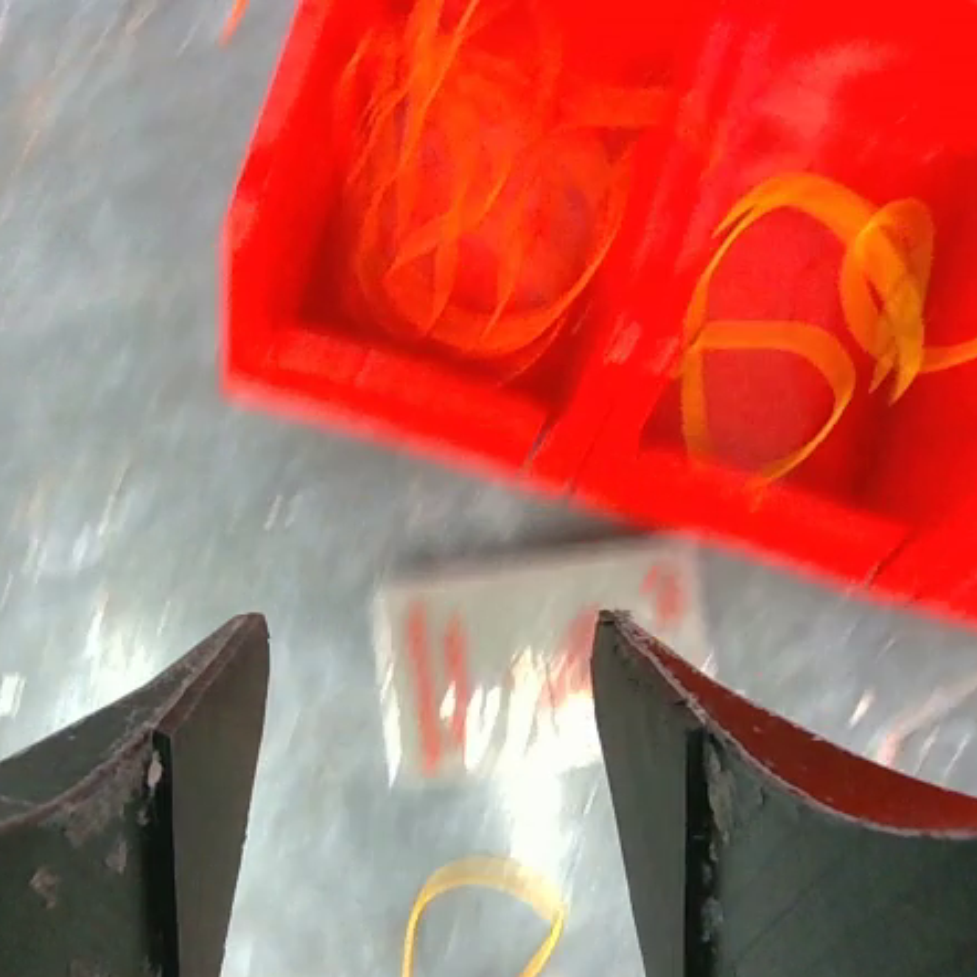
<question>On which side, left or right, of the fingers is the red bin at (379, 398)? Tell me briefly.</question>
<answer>Easy: left.</answer>
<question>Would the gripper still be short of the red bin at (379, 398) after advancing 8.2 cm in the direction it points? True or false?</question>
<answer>true</answer>
